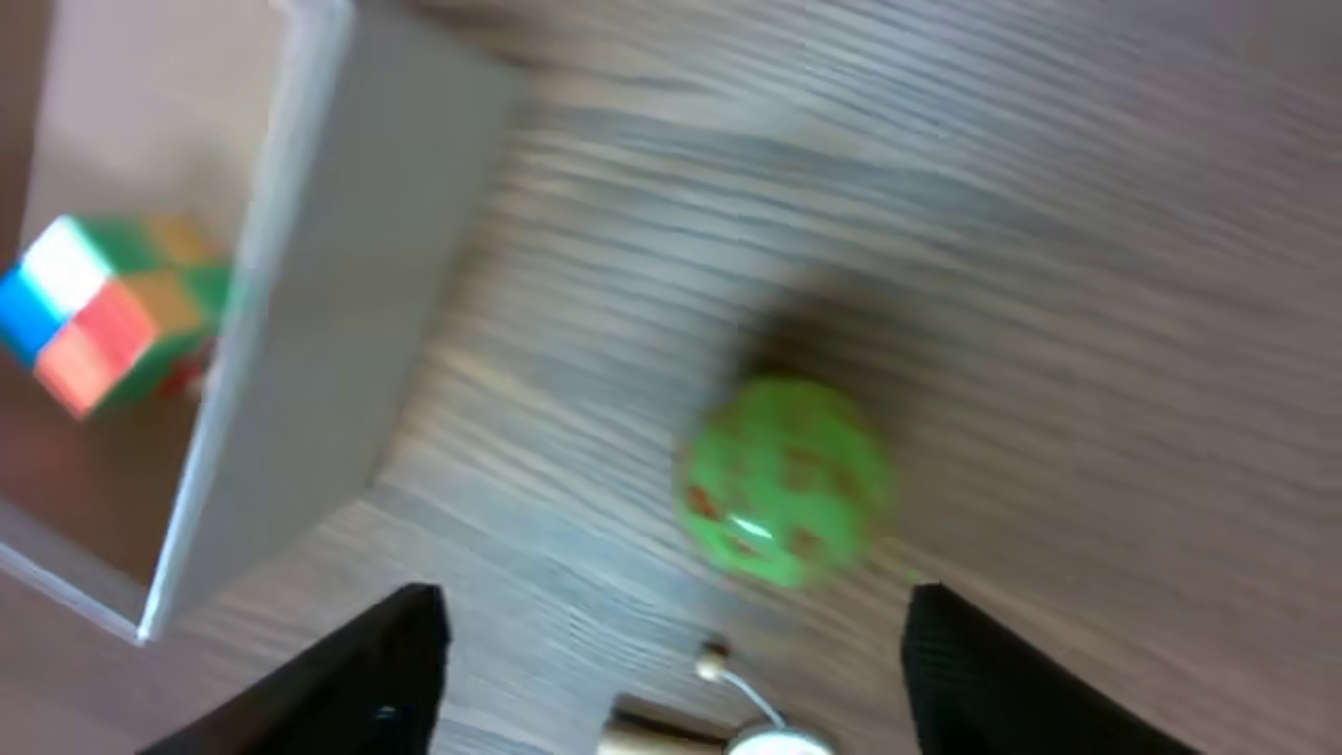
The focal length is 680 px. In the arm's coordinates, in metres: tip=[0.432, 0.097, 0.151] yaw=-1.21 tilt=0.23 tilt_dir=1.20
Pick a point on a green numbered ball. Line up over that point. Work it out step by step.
Green numbered ball: at (789, 485)
Going straight down, the gripper lands at: (734, 389)
Gap right in the image ≈ 0.018 m
Gap up in the image ≈ -0.020 m
Image right, in the arm's axes = (cos(yaw), sin(yaw)) = (cos(-1.21), sin(-1.21)) = (0.353, -0.936)
Image up, in the arm's axes = (-sin(yaw), cos(yaw)) = (0.936, 0.353)
Move = gap right × image right + gap up × image up = 0.018 × (0.353, -0.936) + (-0.020) × (0.936, 0.353) = (-0.012, -0.024) m
New position = tip + move = (0.432, 0.097) + (-0.012, -0.024) = (0.420, 0.073) m
Length of the move = √((-0.012)² + (-0.024)²) = 0.027 m
Lined up before the move (within 0.02 m)? 0.027 ≥ 0.02, so no
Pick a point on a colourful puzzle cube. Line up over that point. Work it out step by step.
Colourful puzzle cube: at (114, 292)
Going straight down, the gripper lands at: (734, 389)
Gap right in the image ≈ -0.208 m
Gap up in the image ≈ 0.023 m
Image right, in the arm's axes = (cos(yaw), sin(yaw)) = (cos(-1.21), sin(-1.21)) = (0.353, -0.936)
Image up, in the arm's axes = (-sin(yaw), cos(yaw)) = (0.936, 0.353)
Move = gap right × image right + gap up × image up = -0.208 × (0.353, -0.936) + 0.023 × (0.936, 0.353) = (-0.052, 0.203) m
New position = tip + move = (0.432, 0.097) + (-0.052, 0.203) = (0.380, 0.300) m
Length of the move = √((-0.052)² + 0.203²) = 0.210 m
Lined up before the move (within 0.02 m)? 0.210 ≥ 0.02, so no
